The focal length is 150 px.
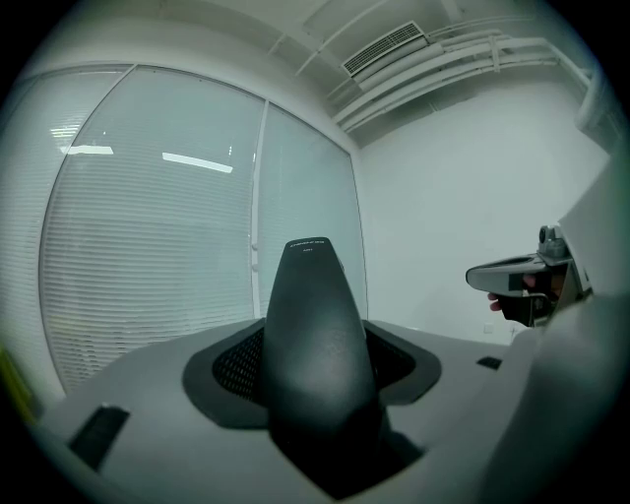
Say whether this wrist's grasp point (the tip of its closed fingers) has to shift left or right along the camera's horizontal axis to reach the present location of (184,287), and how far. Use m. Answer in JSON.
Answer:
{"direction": "left", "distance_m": 0.526}

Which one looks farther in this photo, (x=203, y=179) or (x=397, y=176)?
(x=397, y=176)

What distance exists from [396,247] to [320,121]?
1501mm

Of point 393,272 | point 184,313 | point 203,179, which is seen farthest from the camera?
point 393,272

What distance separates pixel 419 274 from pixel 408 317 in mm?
427

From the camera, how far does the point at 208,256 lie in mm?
551

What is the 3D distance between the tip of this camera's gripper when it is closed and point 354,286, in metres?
1.22

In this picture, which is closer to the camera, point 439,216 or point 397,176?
point 439,216

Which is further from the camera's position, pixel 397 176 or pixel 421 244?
pixel 397 176

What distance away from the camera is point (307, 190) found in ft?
3.29

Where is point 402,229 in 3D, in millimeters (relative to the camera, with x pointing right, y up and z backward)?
(865, 207, -1350)

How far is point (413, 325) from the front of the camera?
1160mm

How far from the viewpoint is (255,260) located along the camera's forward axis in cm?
69.5

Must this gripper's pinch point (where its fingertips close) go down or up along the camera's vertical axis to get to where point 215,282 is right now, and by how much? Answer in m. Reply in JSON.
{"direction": "down", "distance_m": 0.081}

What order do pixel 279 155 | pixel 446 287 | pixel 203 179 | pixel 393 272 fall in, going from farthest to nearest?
pixel 393 272, pixel 446 287, pixel 279 155, pixel 203 179

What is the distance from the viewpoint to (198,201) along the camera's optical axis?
535 millimetres

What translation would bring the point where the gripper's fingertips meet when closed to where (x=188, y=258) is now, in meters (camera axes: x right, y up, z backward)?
(-0.520, 0.022, -0.383)

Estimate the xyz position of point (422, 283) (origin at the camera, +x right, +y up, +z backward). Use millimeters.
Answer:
(984, -307, -1170)

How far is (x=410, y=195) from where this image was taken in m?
1.31

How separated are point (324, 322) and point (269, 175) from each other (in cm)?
91.1

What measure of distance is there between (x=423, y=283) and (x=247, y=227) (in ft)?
4.81

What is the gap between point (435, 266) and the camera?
1.11 m

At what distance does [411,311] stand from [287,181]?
4.973ft

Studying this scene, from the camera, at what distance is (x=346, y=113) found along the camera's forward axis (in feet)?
4.36

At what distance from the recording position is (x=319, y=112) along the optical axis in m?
1.25

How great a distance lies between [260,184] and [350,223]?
86.3cm

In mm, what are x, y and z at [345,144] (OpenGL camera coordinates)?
(347, 1245, -1499)
